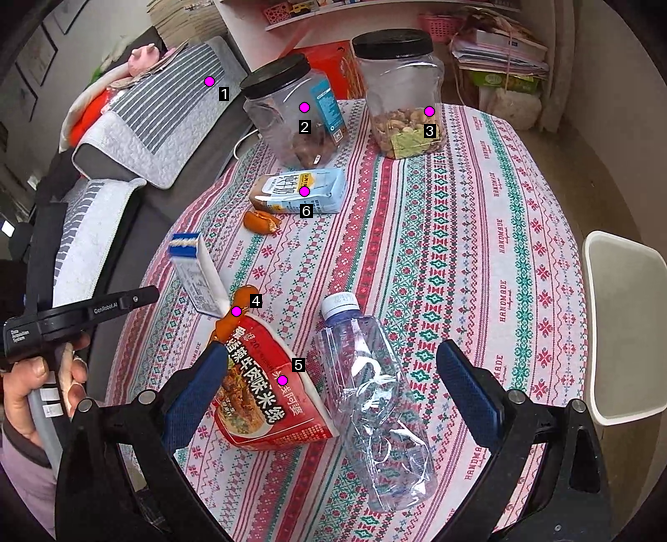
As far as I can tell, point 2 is 0.268 m from the camera.
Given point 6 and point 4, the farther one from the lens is point 6.
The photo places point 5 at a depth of 0.186 m.
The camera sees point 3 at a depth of 0.256 m.
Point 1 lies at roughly 0.662 m from the camera.
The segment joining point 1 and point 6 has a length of 0.815 m.
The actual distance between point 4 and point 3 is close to 0.328 m.
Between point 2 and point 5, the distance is 0.300 m.
